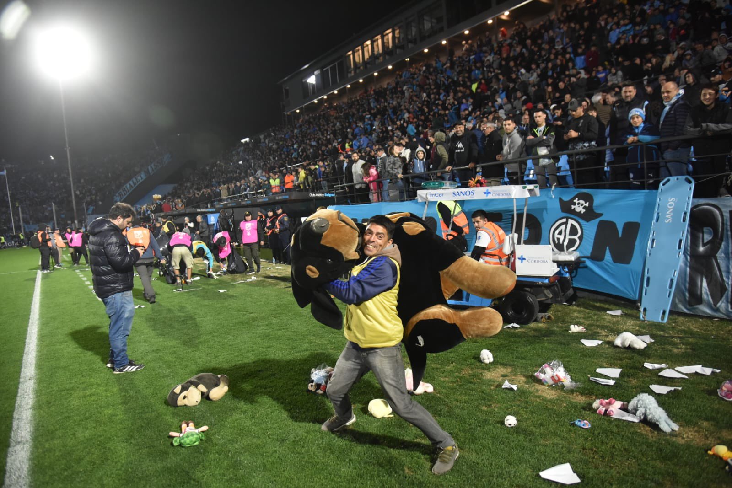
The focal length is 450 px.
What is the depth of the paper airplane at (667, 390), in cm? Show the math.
Edge pixels: (649, 386), (680, 389)
Actual size ≈ 32.1 cm
Apparent size = √((680 − 649)² + (389 − 386)²) = 31 px
Distance = focal length × actual size ÷ apparent size = 450 × 32.1 ÷ 31 = 466.0 cm
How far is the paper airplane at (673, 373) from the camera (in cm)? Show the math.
Edge pixels: (658, 373), (687, 377)
Actual size ≈ 32.1 cm
Apparent size = √((687 − 658)² + (377 − 373)²) = 29 px
Distance = focal length × actual size ÷ apparent size = 450 × 32.1 ÷ 29 = 498.1 cm
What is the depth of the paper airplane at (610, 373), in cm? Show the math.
Edge pixels: (595, 370), (620, 373)
Actual size ≈ 27.9 cm
Apparent size = √((620 − 595)² + (373 − 370)²) = 25 px
Distance = focal length × actual size ÷ apparent size = 450 × 27.9 ÷ 25 = 502.2 cm
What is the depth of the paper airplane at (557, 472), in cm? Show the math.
Edge pixels: (539, 473), (580, 481)
Actual size ≈ 30.9 cm
Apparent size = √((580 − 539)² + (481 − 473)²) = 42 px
Distance = focal length × actual size ÷ apparent size = 450 × 30.9 ÷ 42 = 331.1 cm
